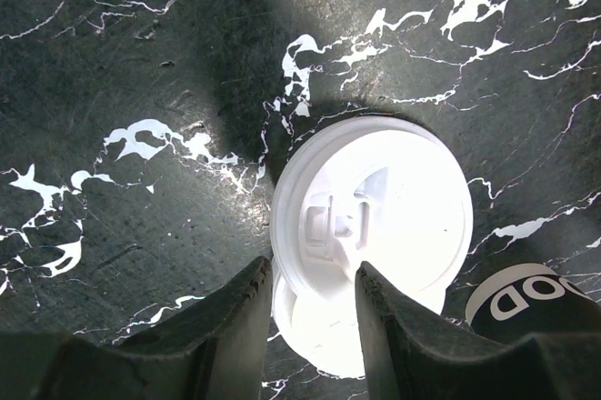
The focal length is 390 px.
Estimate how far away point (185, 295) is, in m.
0.207
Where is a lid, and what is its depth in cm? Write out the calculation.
Pixel: (371, 205)
Endpoints: (271, 226), (468, 194)
Size in pixels = √((468 - 271)² + (226 - 194)²) = 200 px
Actual size ≈ 8.3 cm
Distance = focal length × actual size / size in pixels = 390 × 8.3 / 200 = 16.2 cm
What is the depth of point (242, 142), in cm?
16.6
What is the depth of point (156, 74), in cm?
14.7
